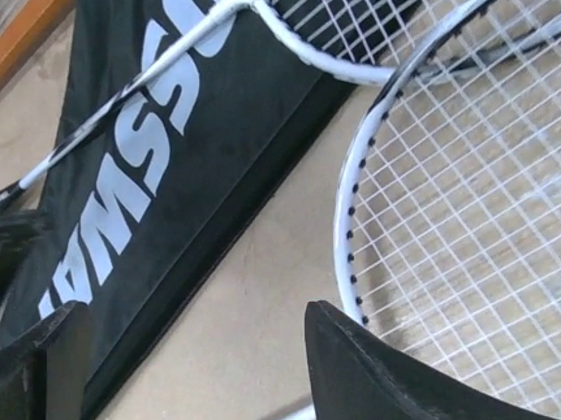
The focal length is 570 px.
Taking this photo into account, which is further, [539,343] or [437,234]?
[437,234]

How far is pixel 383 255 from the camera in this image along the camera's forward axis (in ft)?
0.84

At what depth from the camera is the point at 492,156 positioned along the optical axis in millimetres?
234

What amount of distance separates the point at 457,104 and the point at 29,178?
28.3 centimetres

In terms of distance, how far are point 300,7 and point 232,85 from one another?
0.166ft

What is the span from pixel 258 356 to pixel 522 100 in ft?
0.54

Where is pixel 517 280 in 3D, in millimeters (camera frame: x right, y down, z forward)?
(89, 27, 227)

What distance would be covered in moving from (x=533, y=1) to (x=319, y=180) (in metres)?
0.11

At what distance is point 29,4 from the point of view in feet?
1.22

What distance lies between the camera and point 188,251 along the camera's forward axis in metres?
0.31

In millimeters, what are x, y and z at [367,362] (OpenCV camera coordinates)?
(15, 27, 101)

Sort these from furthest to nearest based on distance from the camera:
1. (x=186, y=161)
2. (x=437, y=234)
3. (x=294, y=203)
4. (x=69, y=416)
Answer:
(x=186, y=161)
(x=294, y=203)
(x=437, y=234)
(x=69, y=416)

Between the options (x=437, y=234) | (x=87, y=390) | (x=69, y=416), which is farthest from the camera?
(x=87, y=390)

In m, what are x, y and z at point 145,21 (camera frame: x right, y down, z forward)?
(-0.077, -0.107, 0.322)

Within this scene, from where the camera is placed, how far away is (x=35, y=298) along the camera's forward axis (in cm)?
38.9

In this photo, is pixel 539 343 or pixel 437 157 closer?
pixel 539 343

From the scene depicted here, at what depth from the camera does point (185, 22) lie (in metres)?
0.31

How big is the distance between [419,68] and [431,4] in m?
0.03

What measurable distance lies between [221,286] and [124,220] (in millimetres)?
84

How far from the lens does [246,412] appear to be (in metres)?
0.29

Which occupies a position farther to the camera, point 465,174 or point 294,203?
point 294,203

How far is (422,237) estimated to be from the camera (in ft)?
0.81

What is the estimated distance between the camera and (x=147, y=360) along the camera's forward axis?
0.33 meters
